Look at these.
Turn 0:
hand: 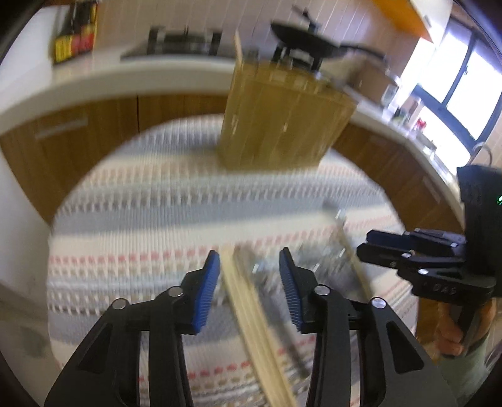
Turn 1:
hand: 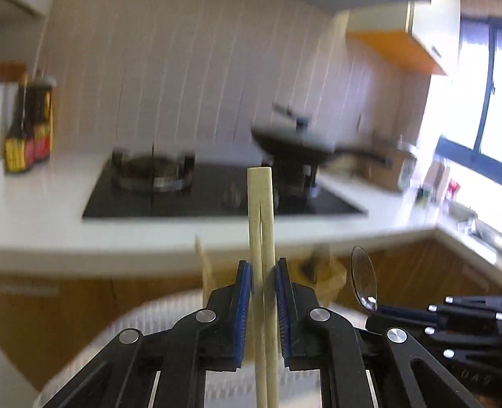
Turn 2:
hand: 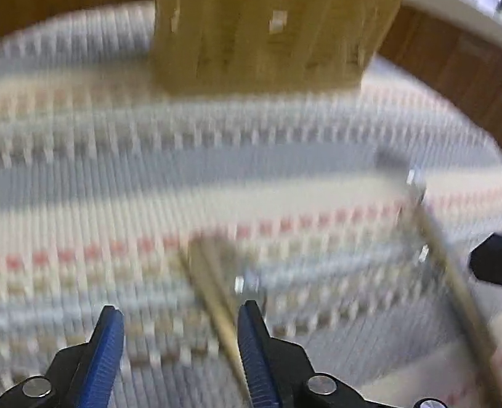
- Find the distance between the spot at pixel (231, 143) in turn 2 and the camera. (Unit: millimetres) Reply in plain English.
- Roughly 236 millimetres.
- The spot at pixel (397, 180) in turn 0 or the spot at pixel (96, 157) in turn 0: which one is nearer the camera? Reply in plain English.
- the spot at pixel (96, 157) in turn 0
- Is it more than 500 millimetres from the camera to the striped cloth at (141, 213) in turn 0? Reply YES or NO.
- NO
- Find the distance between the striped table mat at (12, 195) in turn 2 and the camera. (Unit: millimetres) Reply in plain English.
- I'd say 169 millimetres.
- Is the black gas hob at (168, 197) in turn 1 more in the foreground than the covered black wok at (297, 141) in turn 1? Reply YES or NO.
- YES
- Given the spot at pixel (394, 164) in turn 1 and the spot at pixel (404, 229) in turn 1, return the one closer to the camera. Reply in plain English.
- The spot at pixel (404, 229) in turn 1 is in front.
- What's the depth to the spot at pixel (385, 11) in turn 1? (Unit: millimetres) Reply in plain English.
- Maybe 690 millimetres.
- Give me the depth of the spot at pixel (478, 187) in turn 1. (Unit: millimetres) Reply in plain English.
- Somewhere near 1018 millimetres.
